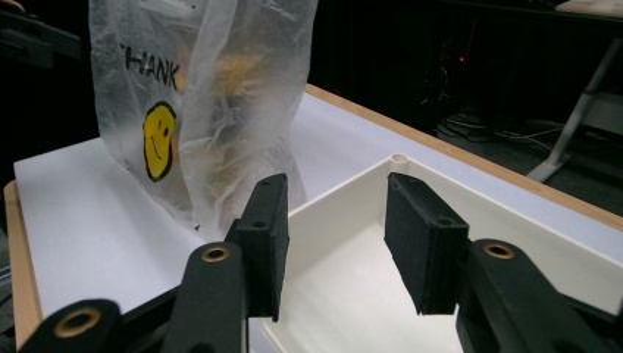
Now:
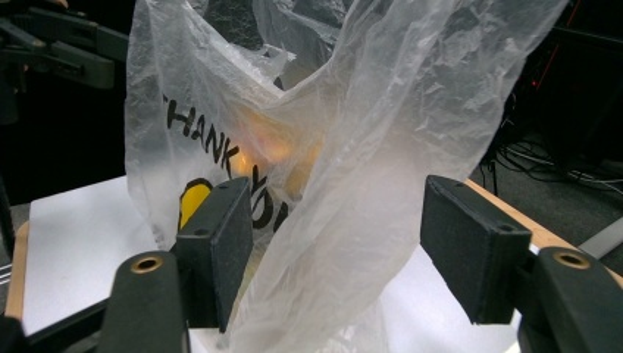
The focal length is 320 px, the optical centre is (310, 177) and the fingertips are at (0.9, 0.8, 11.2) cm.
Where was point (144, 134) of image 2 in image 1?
[109, 78]
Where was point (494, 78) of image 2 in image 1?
out of view
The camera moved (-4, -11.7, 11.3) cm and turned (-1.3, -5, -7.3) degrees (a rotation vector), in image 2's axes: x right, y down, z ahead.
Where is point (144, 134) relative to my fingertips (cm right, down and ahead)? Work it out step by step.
Match in image 1: (109, 78)
Lens distortion: small
Corrected for the turn = (109, 78) rotated by (1.3, 5, 7.3) degrees = (158, 53)
Parallax in y = 53 − 134 = -81 px
Pixels from centre = 53 − 177 = -124 px
Depth = (focal length × move down − pixels from centre × move ahead) / parallax = (320 × (-11.7) − (-124) × 11.3) / (-81) = (-3744 − (-1401.2)) / (-81) = -2342.8 / (-81) = 28.9 cm
Right of the camera = (x − centre x) × depth / focal length = (144 − 310) × 28.9 / 320 = -15.0 cm
Down from the camera = (y − centre y) × depth / focal length = (134 − 177) × 28.9 / 320 = -3.9 cm
From the fingertips = (right, down, depth) − fingertips = (-15.0, -3.9, 28.9) − (0.9, 0.8, 11.2) = (-15.9, -4.7, 17.7) cm
Between the fingers? no
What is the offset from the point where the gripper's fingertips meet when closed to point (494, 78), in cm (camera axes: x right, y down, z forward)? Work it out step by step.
Match in image 1: out of view, so can't triangulate
Depth by eye ≈ 13.0 cm
Right of the camera = (x − centre x) × depth / focal length = (494 − 310) × 13.0 / 320 = 7.5 cm
Down from the camera = (y − centre y) × depth / focal length = (78 − 177) × 13.0 / 320 = -4.0 cm
From the fingertips = (right, down, depth) − fingertips = (7.5, -4.0, 13.0) − (0.9, 0.8, 11.2) = (6.6, -4.8, 1.8) cm
Between the fingers? no
